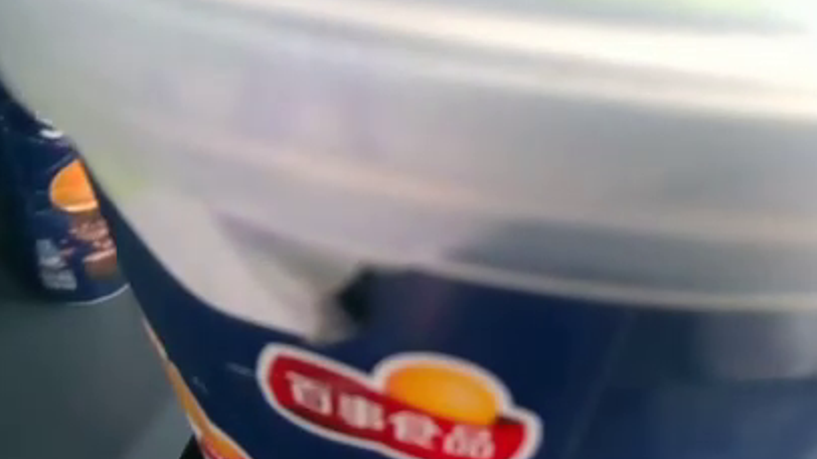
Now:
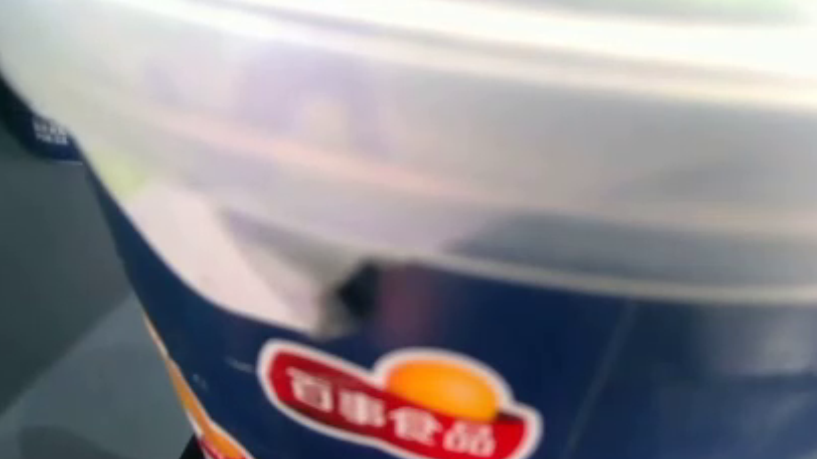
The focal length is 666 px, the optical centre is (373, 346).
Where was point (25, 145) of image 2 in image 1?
[30, 291]
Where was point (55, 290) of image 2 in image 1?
[68, 442]
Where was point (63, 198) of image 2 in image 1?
[69, 339]
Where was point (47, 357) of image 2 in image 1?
out of view
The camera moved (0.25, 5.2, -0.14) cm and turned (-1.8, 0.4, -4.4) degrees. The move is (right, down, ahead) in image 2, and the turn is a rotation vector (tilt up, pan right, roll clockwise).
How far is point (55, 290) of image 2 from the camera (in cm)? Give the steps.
Match in image 1: (68, 442)
Lens distortion: small
Corrected for the turn = (68, 442) rotated by (1.8, -0.4, 4.4) degrees = (58, 397)
Parallax in y = 397 - 290 = 107 px
Pixels from centre = 397 - 346 = 51 px
Depth = (focal length * move down - pixels from centre * move ahead) / parallax = (666 * 5.2 - 51 * (-0.14)) / 107 = (3463.2 - (-7.14)) / 107 = 3470.34 / 107 = 32.4 cm
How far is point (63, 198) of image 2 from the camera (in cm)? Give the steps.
Match in image 1: (69, 339)
Lens distortion: small
Corrected for the turn = (69, 339) rotated by (1.8, -0.4, 4.4) degrees = (65, 294)
Parallax in y = 294 - 198 = 96 px
Pixels from centre = 294 - 346 = -52 px
Depth = (focal length * move down - pixels from centre * move ahead) / parallax = (666 * 5.2 - (-52) * (-0.14)) / 96 = (3463.2 - 7.28) / 96 = 3455.92 / 96 = 36.0 cm
